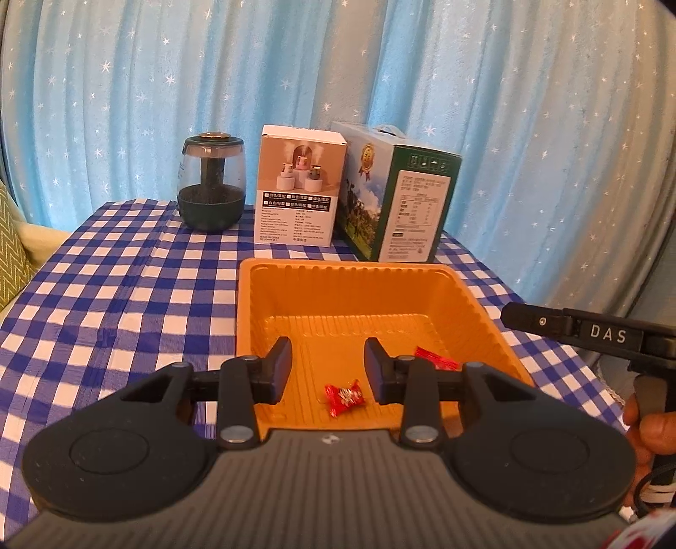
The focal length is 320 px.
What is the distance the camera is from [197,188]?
1.649ft

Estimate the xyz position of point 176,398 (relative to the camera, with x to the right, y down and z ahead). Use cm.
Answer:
(-4.0, 3.5, 7.1)

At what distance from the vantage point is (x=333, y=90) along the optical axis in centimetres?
59.7

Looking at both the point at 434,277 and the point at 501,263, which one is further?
the point at 501,263

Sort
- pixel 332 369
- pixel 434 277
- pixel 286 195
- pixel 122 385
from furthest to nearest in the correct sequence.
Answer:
pixel 286 195, pixel 434 277, pixel 332 369, pixel 122 385

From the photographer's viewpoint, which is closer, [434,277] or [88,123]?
[434,277]

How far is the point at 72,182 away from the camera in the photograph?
78.8cm

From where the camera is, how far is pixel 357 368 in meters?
0.326

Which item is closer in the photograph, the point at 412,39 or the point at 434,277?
the point at 434,277

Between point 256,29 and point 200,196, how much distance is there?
17.59 inches

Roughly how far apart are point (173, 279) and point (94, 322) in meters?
0.130

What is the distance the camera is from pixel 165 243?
474mm

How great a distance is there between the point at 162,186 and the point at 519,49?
3.502ft

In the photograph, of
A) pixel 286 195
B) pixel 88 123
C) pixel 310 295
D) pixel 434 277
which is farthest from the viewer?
pixel 88 123

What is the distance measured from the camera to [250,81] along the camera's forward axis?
65.4 centimetres

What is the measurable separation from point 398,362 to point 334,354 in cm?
24.5

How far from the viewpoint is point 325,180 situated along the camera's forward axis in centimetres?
49.1

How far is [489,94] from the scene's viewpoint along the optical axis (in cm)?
66.8

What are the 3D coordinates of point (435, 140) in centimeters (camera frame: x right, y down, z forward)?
(25.8, -30.8, 69.3)

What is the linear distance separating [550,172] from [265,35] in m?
0.847

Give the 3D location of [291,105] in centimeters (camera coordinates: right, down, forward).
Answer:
(-9.9, -42.1, 74.2)

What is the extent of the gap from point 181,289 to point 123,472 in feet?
1.233

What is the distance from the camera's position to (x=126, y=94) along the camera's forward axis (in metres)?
0.651
